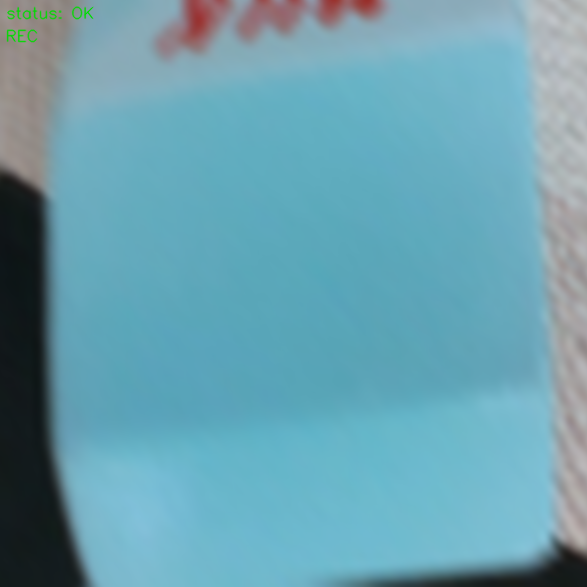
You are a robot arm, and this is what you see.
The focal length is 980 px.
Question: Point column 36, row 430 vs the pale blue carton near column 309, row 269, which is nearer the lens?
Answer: the pale blue carton near column 309, row 269

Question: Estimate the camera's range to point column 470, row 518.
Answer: about 9.0 centimeters

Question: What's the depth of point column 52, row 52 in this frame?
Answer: about 13.4 centimeters

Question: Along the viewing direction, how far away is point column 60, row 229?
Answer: about 8.6 centimeters

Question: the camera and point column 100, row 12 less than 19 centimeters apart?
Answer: yes

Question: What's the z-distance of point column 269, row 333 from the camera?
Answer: about 8.6 centimeters

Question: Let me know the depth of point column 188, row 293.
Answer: about 8.6 centimeters

